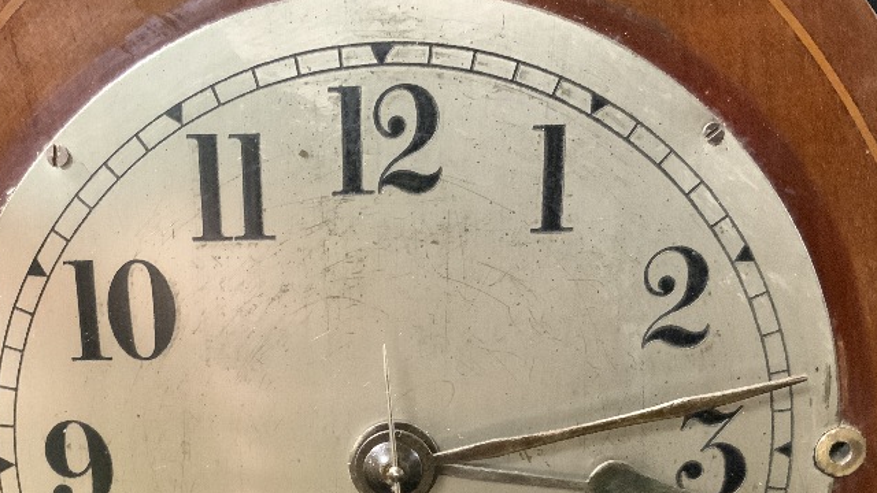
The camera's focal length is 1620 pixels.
The camera is separated from the numeral 11 at column 213, row 186 by 28.2cm.
In camera coordinates, the hour hand at column 598, row 486 has a depth of 28.9cm.
Relative to the camera, the silvered clock dial at column 398, row 412 sits at a depth of 29.1cm.
The range from the camera to the numeral 1 at column 552, row 177 is 28.1cm.
From the lens, the minute hand at column 610, row 423 is about 28.6cm away.
Measured from the camera, the spot at pixel column 537, row 119 is 27.9cm away.
